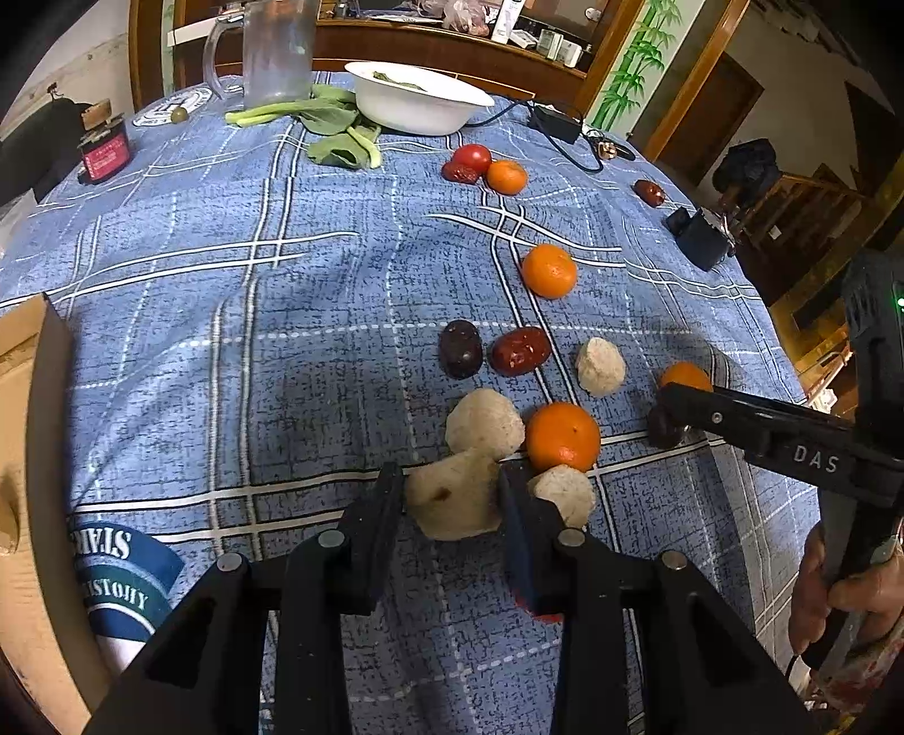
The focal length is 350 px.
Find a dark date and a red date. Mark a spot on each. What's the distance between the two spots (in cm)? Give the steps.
Dark date: at (459, 347), depth ≈ 15.1 cm
Red date: at (521, 351), depth ≈ 15.6 cm
Gap across the image ≈ 2.8 cm
Depth gap = 15.6 - 15.1 = 0.5 cm
Total distance = sqrt(gap across the image^2 + depth gap^2) = sqrt(2.8^2 + 0.5^2) = 2.8 cm
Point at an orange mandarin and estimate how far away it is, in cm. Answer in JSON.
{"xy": [563, 435], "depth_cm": 13.1}
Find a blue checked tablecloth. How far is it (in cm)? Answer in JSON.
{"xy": [317, 316], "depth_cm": 15.5}
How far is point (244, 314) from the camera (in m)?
0.127
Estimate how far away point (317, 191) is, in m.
0.194
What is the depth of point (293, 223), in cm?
18.1
